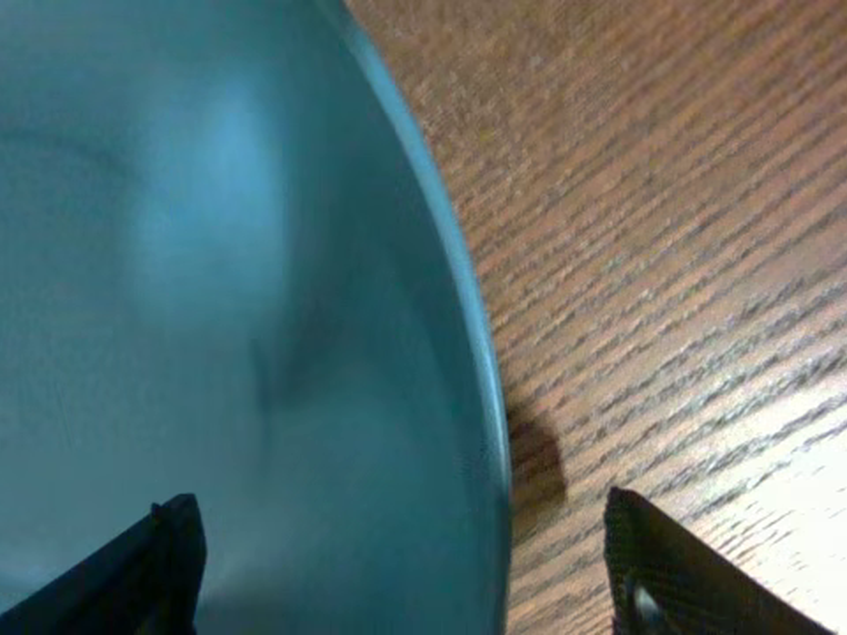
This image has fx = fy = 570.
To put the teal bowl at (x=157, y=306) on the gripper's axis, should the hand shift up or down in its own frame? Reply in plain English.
In the end effector's frame, pointing straight at the teal bowl at (x=157, y=306) requires the gripper to move up.
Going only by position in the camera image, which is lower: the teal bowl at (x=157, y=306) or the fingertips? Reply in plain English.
In the camera image, the fingertips appear lower than the teal bowl at (x=157, y=306).
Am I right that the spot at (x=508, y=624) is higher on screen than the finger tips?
No.
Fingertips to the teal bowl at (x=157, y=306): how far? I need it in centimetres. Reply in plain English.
The distance from the fingertips to the teal bowl at (x=157, y=306) is 6.0 cm.
